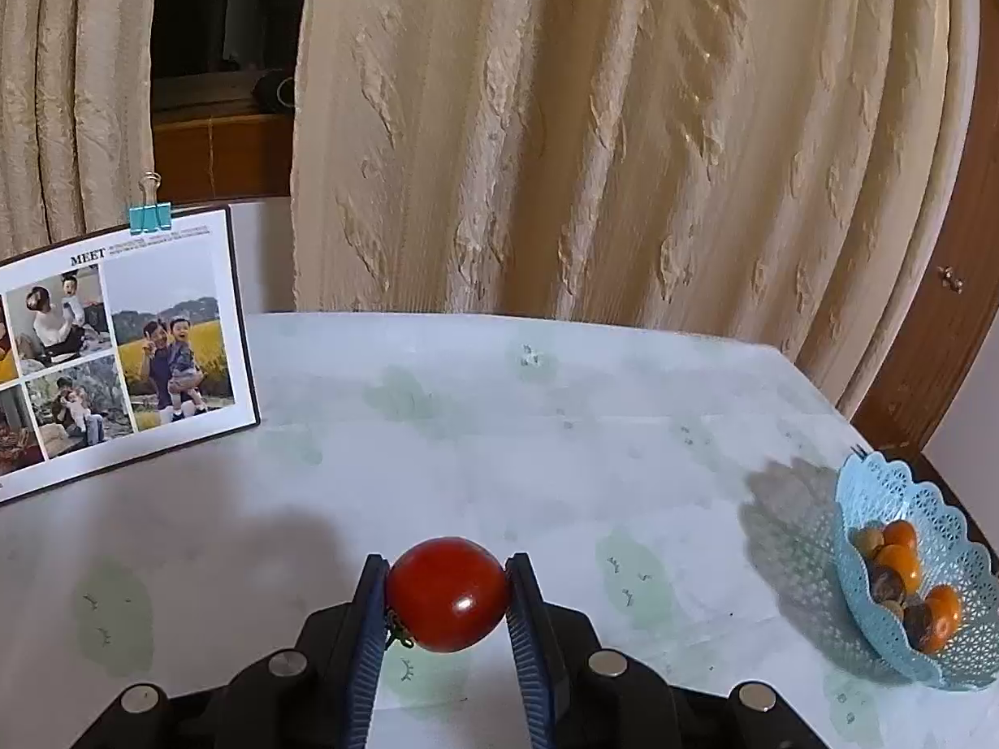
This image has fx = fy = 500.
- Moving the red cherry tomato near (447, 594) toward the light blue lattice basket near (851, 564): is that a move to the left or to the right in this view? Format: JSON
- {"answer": "right"}
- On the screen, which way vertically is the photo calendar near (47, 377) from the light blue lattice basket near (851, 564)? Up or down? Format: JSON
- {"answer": "up"}
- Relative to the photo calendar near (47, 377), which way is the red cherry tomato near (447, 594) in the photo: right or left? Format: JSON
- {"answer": "right"}
